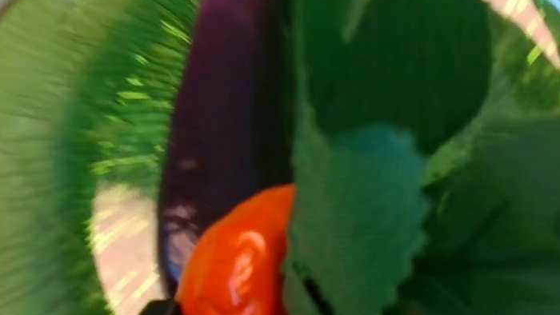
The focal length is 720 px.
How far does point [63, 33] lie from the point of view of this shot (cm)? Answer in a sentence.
The camera sees point [63, 33] at a depth of 27.3 centimeters.
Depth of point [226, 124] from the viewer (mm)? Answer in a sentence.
From the viewpoint of this photo, point [226, 124] is 229 millimeters away.
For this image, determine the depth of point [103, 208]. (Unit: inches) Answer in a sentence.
The distance between the lens and point [103, 208] is 10.6 inches.
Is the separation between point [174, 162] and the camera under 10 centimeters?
nope
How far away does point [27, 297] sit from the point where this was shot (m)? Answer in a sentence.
In this image, the depth of point [27, 297] is roughly 0.246 meters.
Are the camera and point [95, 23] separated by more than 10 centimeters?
yep
